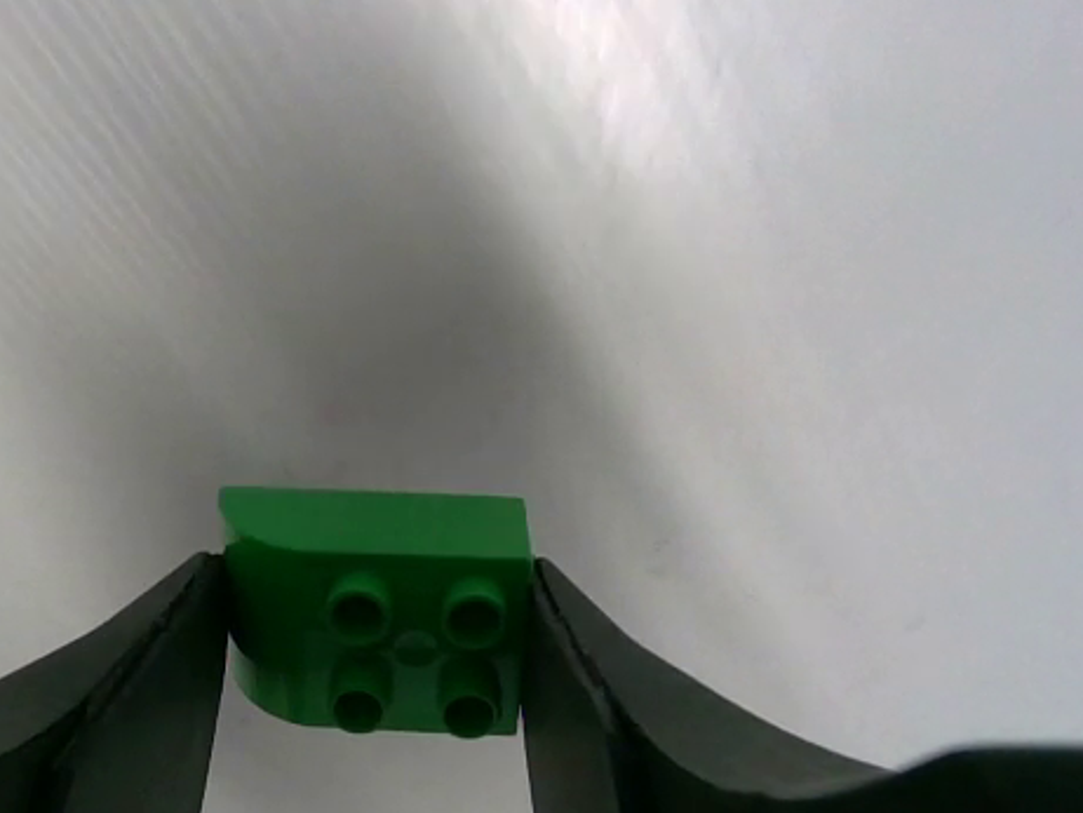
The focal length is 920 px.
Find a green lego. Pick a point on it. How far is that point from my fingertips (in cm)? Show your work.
Where the fingertips would meet: at (375, 577), depth ≈ 14.9 cm
Green lego: at (379, 602), depth ≈ 12.5 cm
Forward = object depth - fingertip depth = 12.5 - 14.9 = -2.4 cm
Right of the fingertips ≈ 0.2 cm
Down from the fingertips ≈ 0.1 cm
Straight-line distance = √(forward² + right² + down²) = √((-2.4)² + 0.2² + 0.1²) = 2.4 cm
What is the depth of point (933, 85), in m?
0.16
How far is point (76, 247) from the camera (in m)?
0.17
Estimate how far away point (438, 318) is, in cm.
17.8
